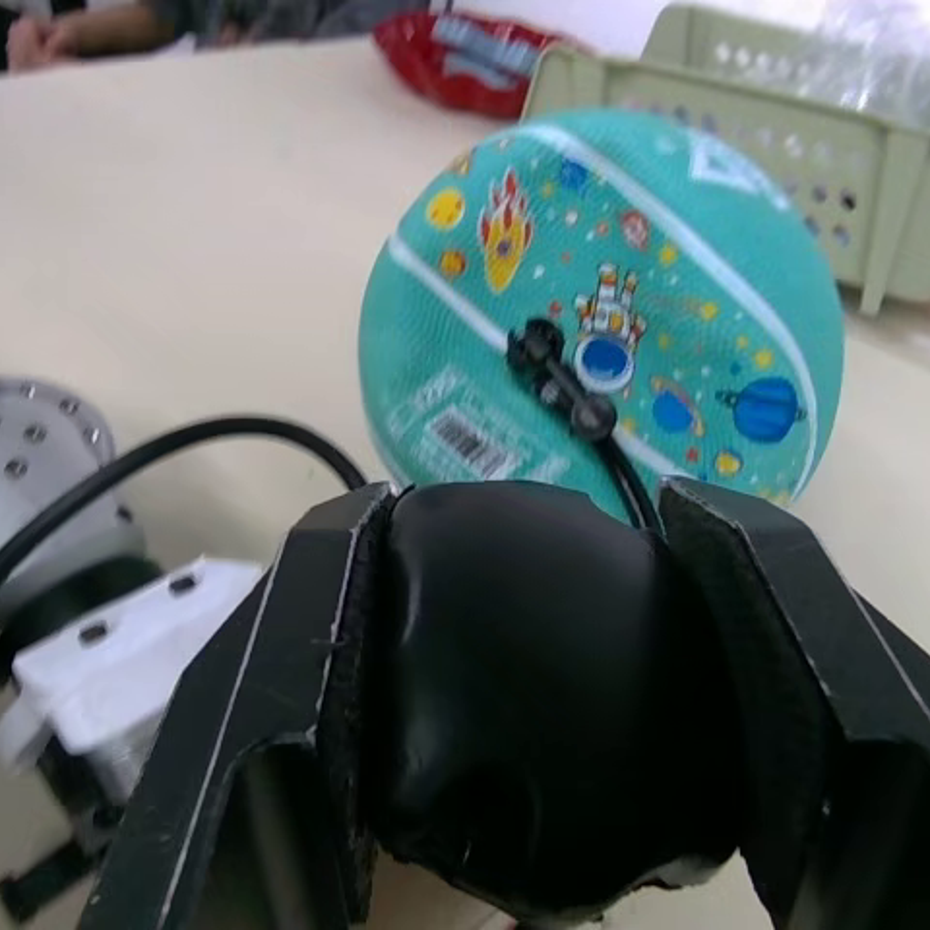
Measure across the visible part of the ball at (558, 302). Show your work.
Real size ≈ 15.5 cm
Opposite edges: (373, 275), (841, 345)
Apparent size = √((841 − 373)² + (345 − 275)²) = 473 px
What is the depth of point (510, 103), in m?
0.664
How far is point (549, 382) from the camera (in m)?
0.236
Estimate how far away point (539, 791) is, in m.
0.063
